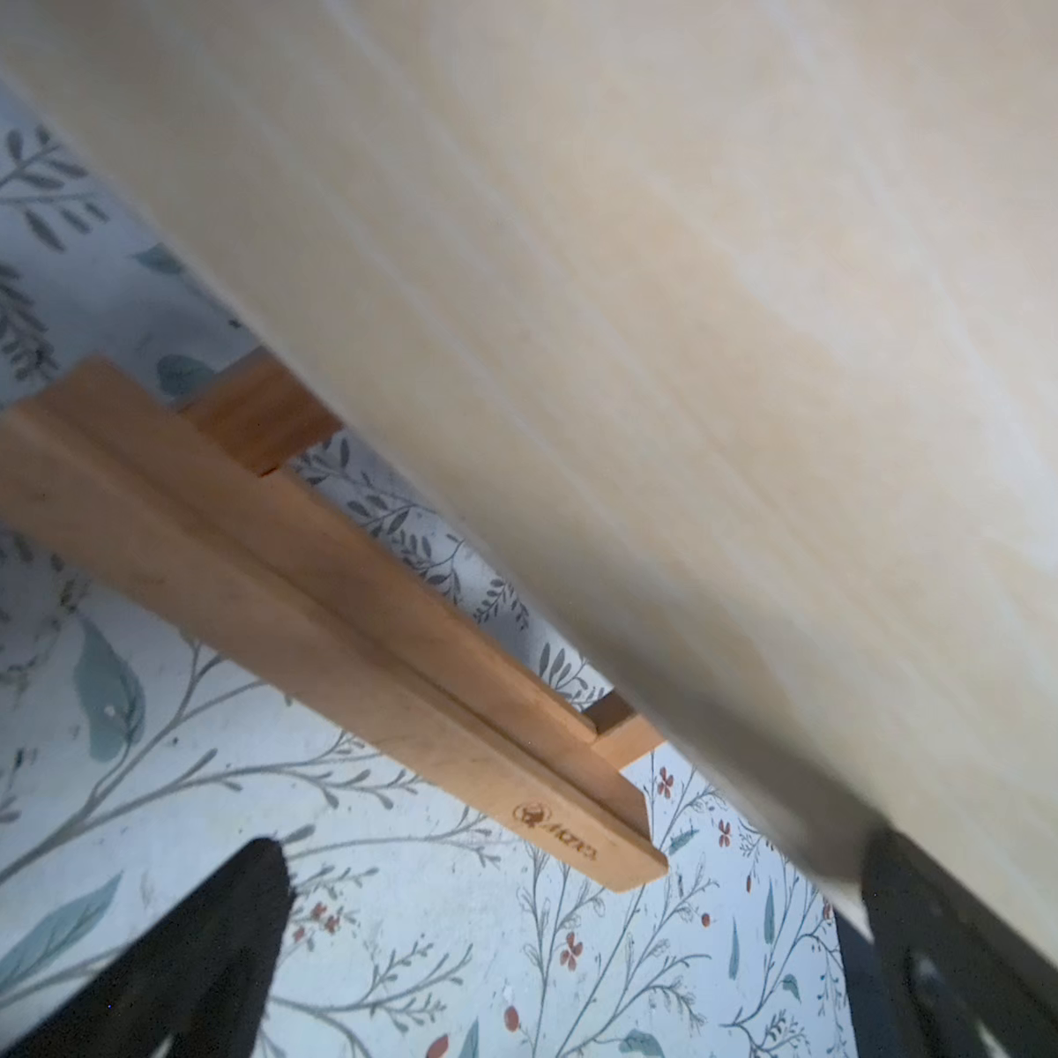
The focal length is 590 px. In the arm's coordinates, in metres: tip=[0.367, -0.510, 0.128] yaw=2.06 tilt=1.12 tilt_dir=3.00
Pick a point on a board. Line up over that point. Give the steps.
Board: at (874, 336)
Going straight down, the gripper lands at: (270, 825)
Error right in the picture: about -0.026 m (measured parallel to the ground, though from here the point appears right of the landing spot)
Error up in the picture: about 0.050 m
Picture right, in the arm's axes = (cos(yaw), sin(yaw)) = (cos(2.06), sin(2.06)) = (-0.470, 0.883)
Picture up, in the arm's axes = (-sin(yaw), cos(yaw)) = (-0.883, -0.470)
Move = error right * picture right + error up * picture up = -0.026 * (-0.470, 0.883) + 0.050 * (-0.883, -0.470) = (-0.032, -0.046) m
New position = tip + move = (0.367, -0.510) + (-0.032, -0.046) = (0.335, -0.556) m
Length of the move = sqrt((-0.032)^2 + (-0.046)^2) = 0.056 m
Already lined up (within 0.02 m)? 0.056 >= 0.02, so no
